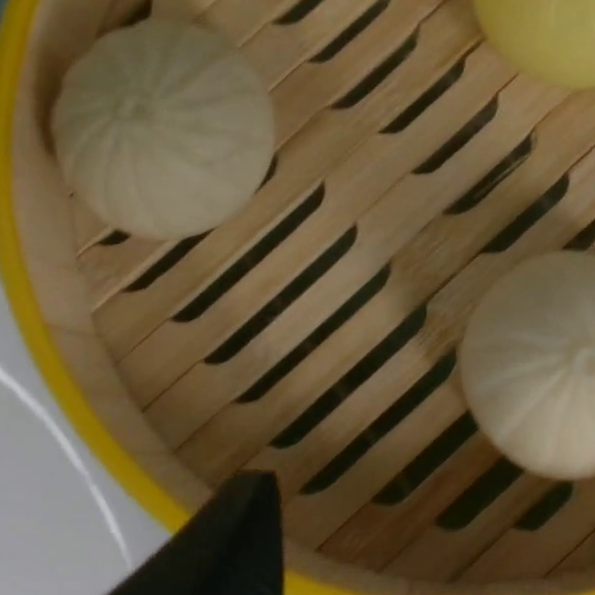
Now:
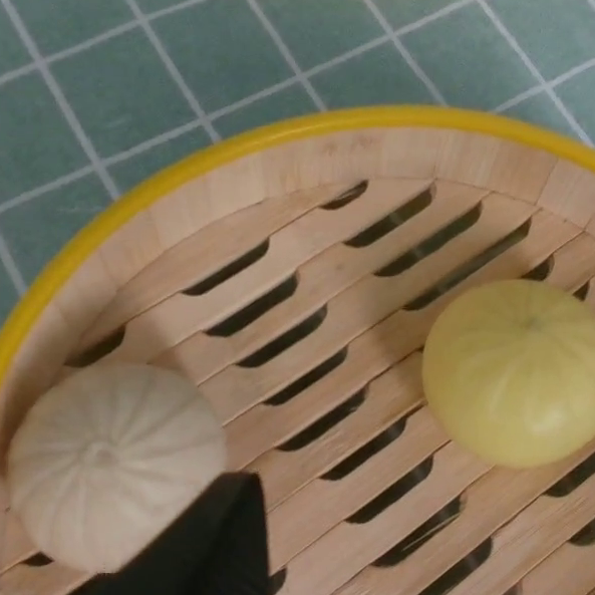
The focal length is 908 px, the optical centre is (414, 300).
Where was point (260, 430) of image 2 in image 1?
[309, 91]
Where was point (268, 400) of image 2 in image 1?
[313, 58]
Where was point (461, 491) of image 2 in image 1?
[530, 129]
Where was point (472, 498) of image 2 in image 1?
[543, 135]
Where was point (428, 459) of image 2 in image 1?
[493, 100]
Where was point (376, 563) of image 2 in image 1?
[448, 210]
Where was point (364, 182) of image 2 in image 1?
out of view
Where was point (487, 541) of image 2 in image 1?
[563, 178]
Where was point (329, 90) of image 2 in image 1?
out of view
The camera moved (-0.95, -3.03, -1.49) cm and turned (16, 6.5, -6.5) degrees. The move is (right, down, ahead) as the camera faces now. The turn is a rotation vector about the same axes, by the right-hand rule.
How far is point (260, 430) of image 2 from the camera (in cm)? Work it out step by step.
Match in image 1: (309, 91)
Lens distortion: small
Corrected for the turn = (309, 91) rotated by (-16, -6.5, 6.5) degrees = (217, 330)
Disparity in y = 330 - 430 = -100 px
Pixels from centre = 330 - 300 = 30 px
Depth = (focal length * move down - pixels from centre * move ahead) / disparity = (908 * (-3.03) - 30 * (-1.49)) / (-100) = (-2751.24 - (-44.7)) / (-100) = -2706.54 / (-100) = 27.1 cm
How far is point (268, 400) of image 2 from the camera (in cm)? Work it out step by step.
Match in image 1: (313, 58)
Lens distortion: small
Corrected for the turn = (313, 58) rotated by (-16, -6.5, 6.5) degrees = (226, 299)
Disparity in y = 299 - 400 = -101 px
Pixels from centre = 299 - 300 = -1 px
Depth = (focal length * move down - pixels from centre * move ahead) / disparity = (908 * (-3.03) - (-1) * (-1.49)) / (-101) = (-2751.24 - 1.49) / (-101) = -2752.73 / (-101) = 27.3 cm
